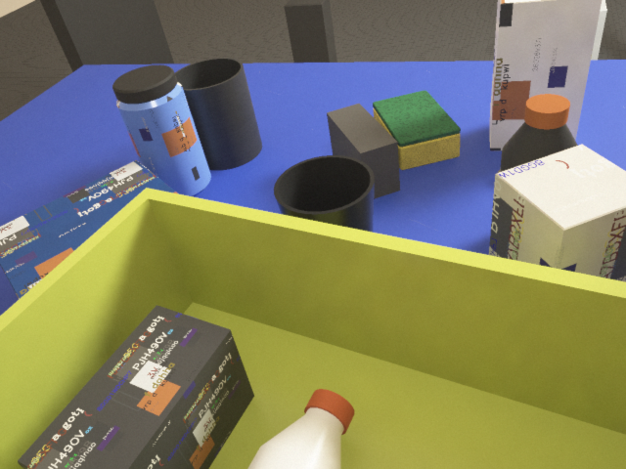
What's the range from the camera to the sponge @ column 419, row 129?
around 58.6 cm
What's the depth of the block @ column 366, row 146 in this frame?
around 53.2 cm
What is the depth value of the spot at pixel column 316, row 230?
around 34.6 cm
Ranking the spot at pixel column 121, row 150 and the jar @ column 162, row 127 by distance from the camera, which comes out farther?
the spot at pixel column 121, row 150
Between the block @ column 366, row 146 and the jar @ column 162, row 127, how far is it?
around 21.1 cm
